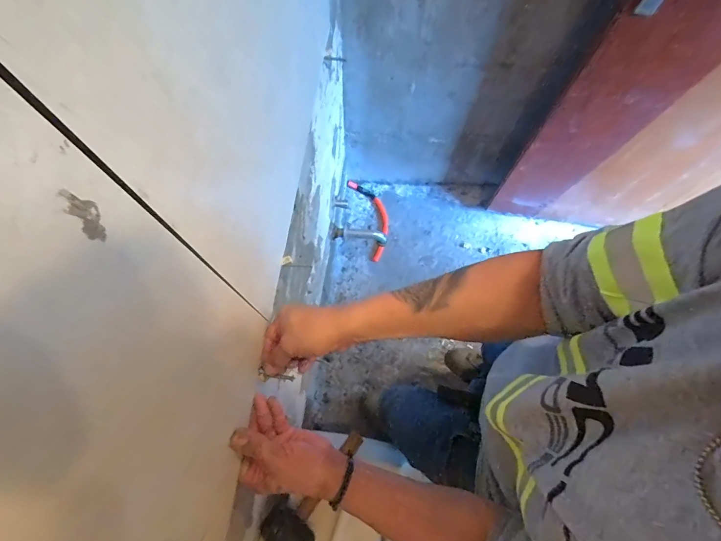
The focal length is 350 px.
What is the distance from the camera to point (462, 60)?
3.424 feet

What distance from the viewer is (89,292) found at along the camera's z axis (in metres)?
0.16

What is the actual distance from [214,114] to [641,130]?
119.7 cm

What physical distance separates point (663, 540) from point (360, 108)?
4.159ft

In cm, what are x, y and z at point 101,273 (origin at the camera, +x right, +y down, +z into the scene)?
(-12.5, 0.1, 16.6)

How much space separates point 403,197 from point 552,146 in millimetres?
635

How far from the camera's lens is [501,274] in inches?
13.35

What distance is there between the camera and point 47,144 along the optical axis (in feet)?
0.43

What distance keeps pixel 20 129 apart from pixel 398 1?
1.04 metres

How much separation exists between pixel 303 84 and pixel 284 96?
5.6 cm

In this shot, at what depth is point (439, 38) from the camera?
3.184ft

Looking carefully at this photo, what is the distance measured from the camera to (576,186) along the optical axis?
1.30 metres

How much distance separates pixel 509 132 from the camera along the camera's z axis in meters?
1.32

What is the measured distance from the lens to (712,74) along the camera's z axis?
0.86 m

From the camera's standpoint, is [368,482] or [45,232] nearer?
[45,232]

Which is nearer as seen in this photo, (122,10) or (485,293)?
(485,293)

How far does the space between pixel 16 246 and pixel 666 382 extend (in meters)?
0.32

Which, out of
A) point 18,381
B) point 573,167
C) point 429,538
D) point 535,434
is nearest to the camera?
point 18,381

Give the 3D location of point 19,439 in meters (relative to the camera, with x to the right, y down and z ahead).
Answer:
(-0.131, 0.065, 0.132)

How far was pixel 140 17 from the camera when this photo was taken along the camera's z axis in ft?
2.18

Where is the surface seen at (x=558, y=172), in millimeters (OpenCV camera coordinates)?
(709, -351, 1235)

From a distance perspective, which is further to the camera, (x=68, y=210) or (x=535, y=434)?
(x=535, y=434)

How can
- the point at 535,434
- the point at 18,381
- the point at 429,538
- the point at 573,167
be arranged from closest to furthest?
the point at 18,381
the point at 535,434
the point at 429,538
the point at 573,167
